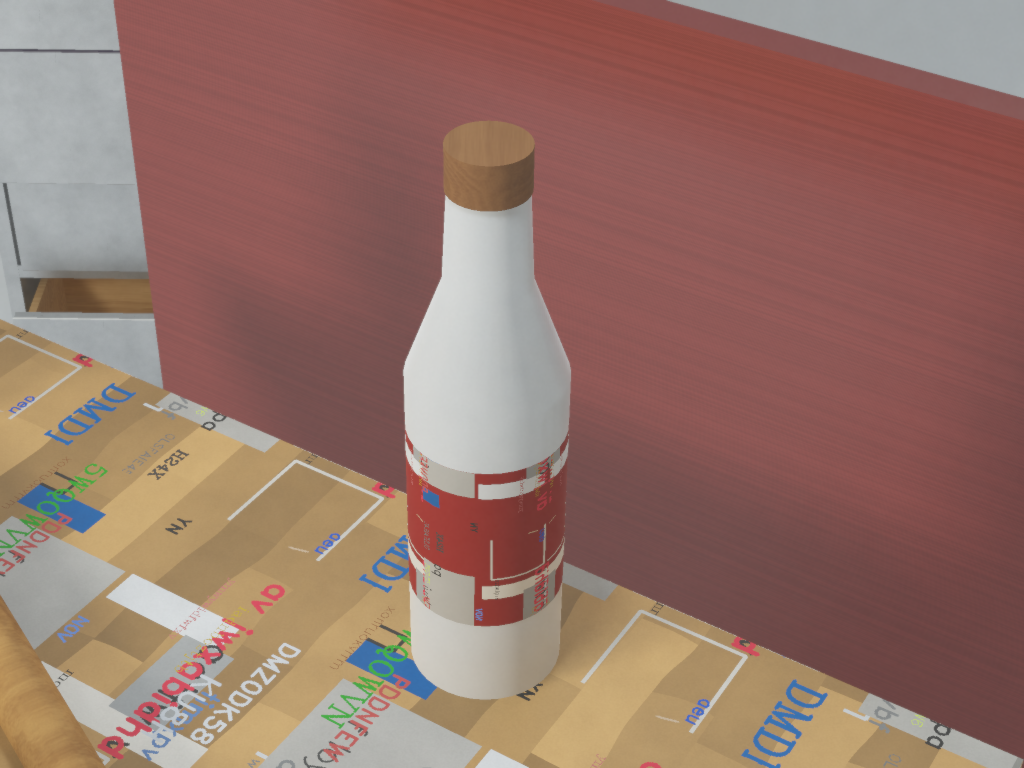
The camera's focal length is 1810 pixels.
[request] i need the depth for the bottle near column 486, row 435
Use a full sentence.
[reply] From the lens, the bottle near column 486, row 435 is about 62.9 centimeters away.
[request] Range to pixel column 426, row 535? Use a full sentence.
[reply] The z-distance from the camera to pixel column 426, row 535 is 67.0 centimeters.
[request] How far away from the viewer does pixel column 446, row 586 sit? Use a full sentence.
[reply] Pixel column 446, row 586 lies at roughly 67.7 centimeters from the camera.
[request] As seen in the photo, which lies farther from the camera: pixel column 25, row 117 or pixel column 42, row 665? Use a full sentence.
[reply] Comparing pixel column 25, row 117 with pixel column 42, row 665, the object at greater depth is pixel column 25, row 117.
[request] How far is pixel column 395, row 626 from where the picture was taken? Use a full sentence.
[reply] The distance from the camera to pixel column 395, row 626 is 74.0 centimeters.
